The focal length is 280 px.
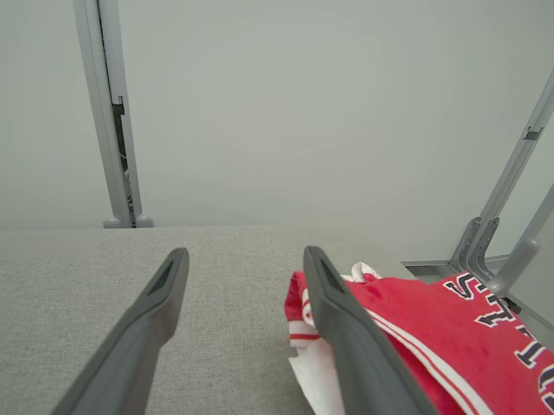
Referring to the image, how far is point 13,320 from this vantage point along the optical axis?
0.197 metres

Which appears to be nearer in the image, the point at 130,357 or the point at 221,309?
the point at 130,357

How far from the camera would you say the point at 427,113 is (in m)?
0.690

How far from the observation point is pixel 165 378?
0.183 meters

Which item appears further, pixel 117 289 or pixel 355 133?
pixel 355 133

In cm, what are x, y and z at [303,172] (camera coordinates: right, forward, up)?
(5.9, 67.7, 8.1)

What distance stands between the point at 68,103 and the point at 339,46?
0.513m

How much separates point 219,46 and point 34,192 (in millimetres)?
472

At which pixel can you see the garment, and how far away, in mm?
(427, 328), 193 mm

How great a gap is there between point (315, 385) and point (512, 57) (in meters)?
0.828

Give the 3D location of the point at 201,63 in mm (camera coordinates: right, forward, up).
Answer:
(-138, 522, 263)

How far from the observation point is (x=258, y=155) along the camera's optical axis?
24.75 inches

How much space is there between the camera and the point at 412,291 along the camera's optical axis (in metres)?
0.229

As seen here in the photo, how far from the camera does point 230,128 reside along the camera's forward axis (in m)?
0.588

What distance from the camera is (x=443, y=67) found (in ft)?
2.135

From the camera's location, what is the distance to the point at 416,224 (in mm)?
833

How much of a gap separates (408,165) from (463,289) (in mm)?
548
